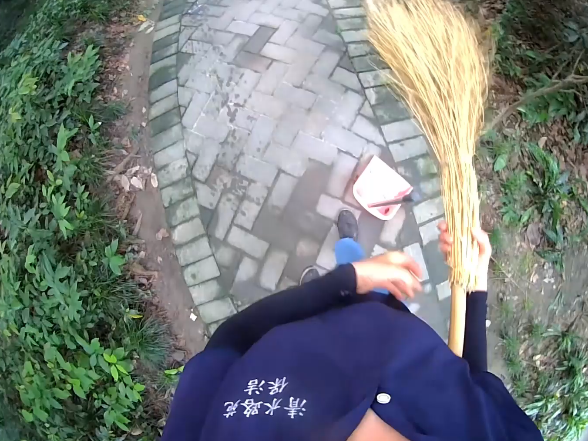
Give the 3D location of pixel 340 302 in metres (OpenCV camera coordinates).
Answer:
(0.078, 0.140, 0.434)

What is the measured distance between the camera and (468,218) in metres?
0.415

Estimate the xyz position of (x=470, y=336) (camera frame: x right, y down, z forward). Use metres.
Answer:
(0.307, 0.205, 0.362)

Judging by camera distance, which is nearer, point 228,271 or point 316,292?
point 316,292

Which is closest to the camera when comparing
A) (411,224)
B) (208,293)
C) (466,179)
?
(466,179)

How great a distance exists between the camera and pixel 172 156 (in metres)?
1.577

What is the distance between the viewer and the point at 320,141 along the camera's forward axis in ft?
4.599

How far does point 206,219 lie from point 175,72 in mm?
1171

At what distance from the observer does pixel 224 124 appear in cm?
151.1

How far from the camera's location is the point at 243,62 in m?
1.544

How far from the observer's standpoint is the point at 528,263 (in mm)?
1312

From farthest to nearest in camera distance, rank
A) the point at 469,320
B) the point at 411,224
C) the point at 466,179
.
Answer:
the point at 411,224
the point at 466,179
the point at 469,320

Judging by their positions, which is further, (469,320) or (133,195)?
(133,195)

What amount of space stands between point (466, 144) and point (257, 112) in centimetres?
125.8

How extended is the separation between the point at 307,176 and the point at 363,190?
0.305m

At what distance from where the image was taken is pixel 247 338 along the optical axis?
0.371 m

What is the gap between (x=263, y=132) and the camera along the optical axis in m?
1.463

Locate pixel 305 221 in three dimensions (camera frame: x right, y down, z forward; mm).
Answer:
(59, 6, 1398)

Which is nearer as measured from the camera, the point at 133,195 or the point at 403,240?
the point at 403,240

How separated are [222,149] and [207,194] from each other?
11.06 inches

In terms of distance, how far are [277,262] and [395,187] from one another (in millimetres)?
746

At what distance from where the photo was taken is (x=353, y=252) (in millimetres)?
1215

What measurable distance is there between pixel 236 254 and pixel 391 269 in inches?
43.37
